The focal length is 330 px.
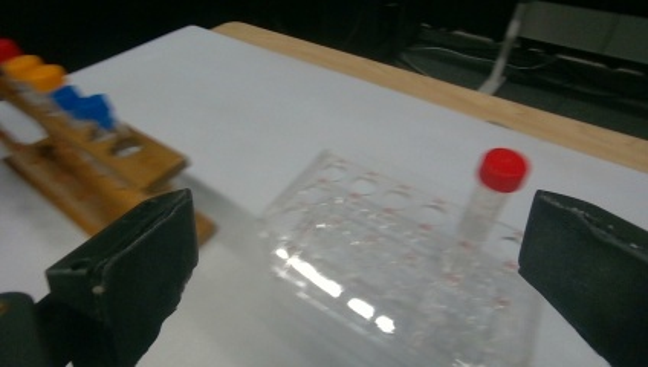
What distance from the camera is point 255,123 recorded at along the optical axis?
39.5cm

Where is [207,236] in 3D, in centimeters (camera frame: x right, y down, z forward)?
(-9.6, 4.4, 27.4)

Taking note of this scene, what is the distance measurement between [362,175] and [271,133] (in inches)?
7.11

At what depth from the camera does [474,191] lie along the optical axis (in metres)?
0.170

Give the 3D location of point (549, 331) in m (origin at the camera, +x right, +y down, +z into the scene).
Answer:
(0.151, 0.099, 0.221)

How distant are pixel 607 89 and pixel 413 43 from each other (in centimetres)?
97.5

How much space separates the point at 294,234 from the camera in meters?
0.198

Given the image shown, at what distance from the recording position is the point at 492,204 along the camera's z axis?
164 mm

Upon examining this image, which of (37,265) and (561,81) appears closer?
(37,265)

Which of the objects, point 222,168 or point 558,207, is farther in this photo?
point 222,168

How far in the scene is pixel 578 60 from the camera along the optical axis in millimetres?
1740

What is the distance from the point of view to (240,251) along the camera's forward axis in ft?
0.890

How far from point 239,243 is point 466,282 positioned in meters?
0.178

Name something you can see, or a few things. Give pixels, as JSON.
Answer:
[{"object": "clear plastic rack", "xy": [382, 253]}]

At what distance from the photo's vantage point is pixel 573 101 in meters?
1.506

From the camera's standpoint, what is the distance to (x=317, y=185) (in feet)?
0.735

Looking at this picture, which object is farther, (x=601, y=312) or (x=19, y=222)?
(x=19, y=222)

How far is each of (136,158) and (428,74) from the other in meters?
1.702
